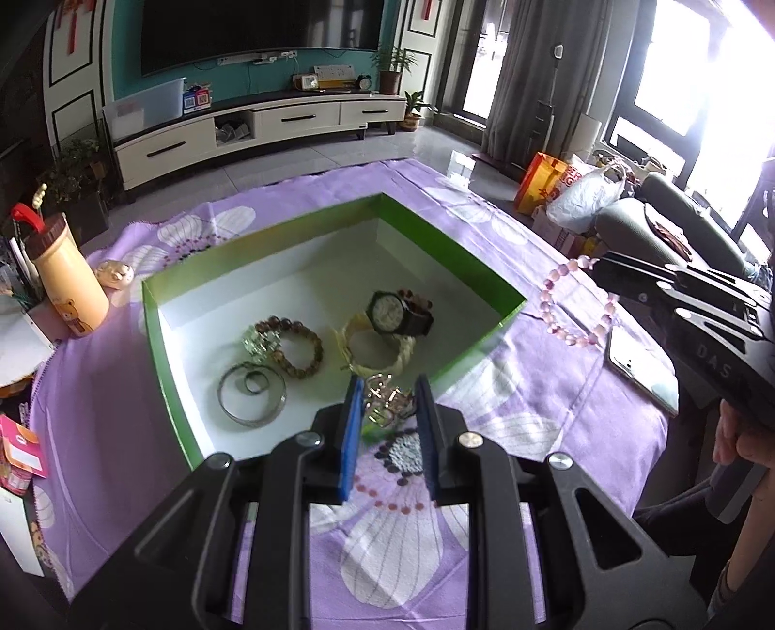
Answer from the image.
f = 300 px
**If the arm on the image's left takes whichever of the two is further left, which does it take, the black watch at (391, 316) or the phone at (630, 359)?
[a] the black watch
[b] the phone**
a

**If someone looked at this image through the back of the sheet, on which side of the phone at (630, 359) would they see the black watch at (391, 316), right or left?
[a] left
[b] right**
b

